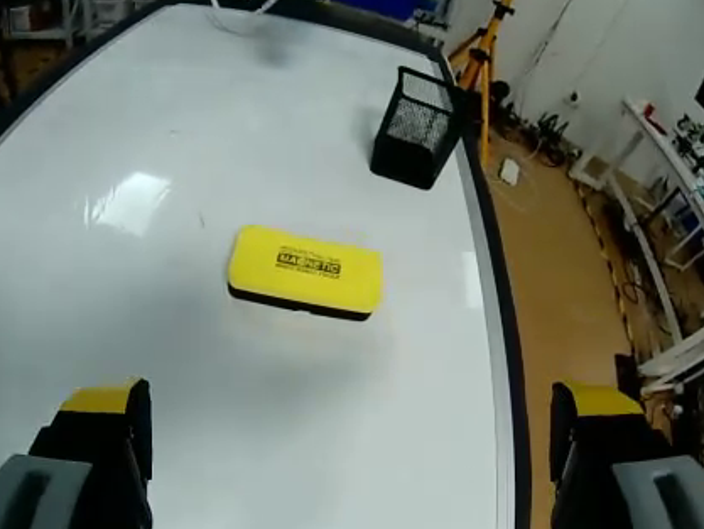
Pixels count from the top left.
whats closer to the camera the eraser near <304, 272> or the surface at <579, 107>
Answer:
In this photo, of the eraser near <304, 272> and the surface at <579, 107>, the one closer to the camera is the eraser near <304, 272>.
whats closer to the camera the surface at <542, 161> or the surface at <137, 436>
Answer:
In this photo, of the surface at <542, 161> and the surface at <137, 436>, the one closer to the camera is the surface at <137, 436>.
whats closer to the camera the surface at <596, 239> or the surface at <264, 120>
Answer:
In this photo, of the surface at <596, 239> and the surface at <264, 120>, the one closer to the camera is the surface at <264, 120>.
whats closer to the camera the surface at <483, 63> or the surface at <569, 103>
Answer:
In this photo, of the surface at <483, 63> and the surface at <569, 103>, the one closer to the camera is the surface at <483, 63>.
How far is it from the surface at <542, 161> over to the surface at <483, 63>?
Answer:
The distance of the surface at <542, 161> from the surface at <483, 63> is about 1.00 metres.
